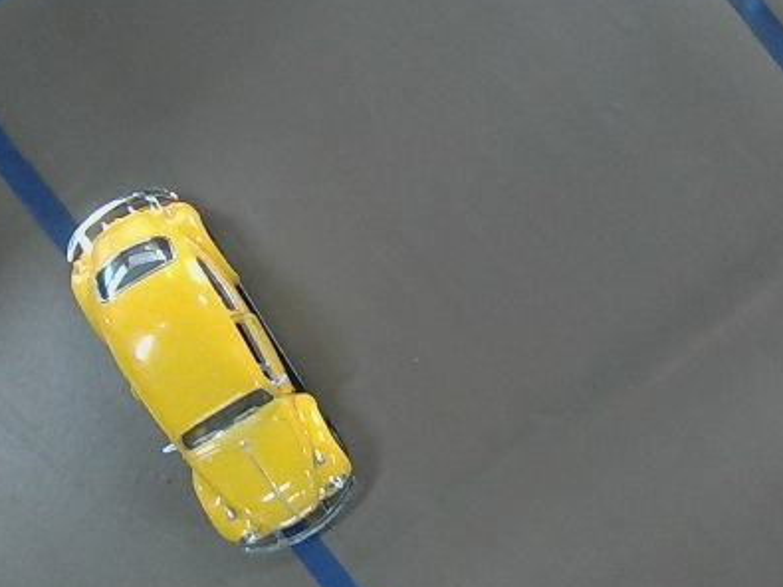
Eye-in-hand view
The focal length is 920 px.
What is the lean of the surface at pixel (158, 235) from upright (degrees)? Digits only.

46

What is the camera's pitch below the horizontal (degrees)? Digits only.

86

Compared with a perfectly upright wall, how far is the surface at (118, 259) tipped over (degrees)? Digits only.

56

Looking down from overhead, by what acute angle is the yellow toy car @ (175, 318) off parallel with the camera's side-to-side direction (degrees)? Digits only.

58

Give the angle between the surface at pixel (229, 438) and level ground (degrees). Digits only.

19

